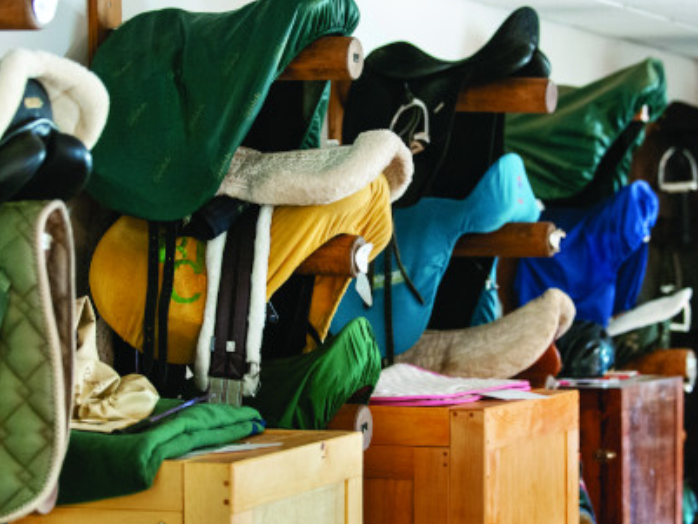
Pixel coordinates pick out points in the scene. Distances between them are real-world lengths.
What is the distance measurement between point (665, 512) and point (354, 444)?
86.5 inches

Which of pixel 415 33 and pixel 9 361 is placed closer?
pixel 9 361

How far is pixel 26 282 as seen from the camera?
2.16 meters

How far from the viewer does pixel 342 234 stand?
10.5ft

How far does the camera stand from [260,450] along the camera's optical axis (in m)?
2.59

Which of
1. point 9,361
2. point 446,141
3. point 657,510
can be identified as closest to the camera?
point 9,361

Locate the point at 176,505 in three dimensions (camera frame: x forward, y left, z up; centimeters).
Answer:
(241, 29, -41)

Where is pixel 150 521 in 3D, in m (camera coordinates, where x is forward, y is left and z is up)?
(2.43, 0.33, -0.43)

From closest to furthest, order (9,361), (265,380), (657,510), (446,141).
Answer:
(9,361)
(265,380)
(446,141)
(657,510)

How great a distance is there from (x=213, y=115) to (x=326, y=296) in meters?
0.59

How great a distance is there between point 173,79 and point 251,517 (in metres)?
1.03

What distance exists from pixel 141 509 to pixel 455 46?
2.88 m

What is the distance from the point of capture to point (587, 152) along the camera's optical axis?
4.61 m

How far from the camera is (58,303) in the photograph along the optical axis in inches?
87.0

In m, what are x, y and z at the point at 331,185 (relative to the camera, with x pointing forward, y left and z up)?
(3.03, 0.04, 0.16)

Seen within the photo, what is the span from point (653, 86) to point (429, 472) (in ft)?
6.25

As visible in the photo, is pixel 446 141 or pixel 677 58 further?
pixel 677 58

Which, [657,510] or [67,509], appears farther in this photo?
[657,510]

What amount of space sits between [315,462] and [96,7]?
1.23 metres

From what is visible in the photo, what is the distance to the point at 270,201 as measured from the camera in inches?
122

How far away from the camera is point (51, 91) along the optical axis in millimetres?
2217

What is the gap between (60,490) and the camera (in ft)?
8.08

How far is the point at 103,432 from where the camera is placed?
257cm
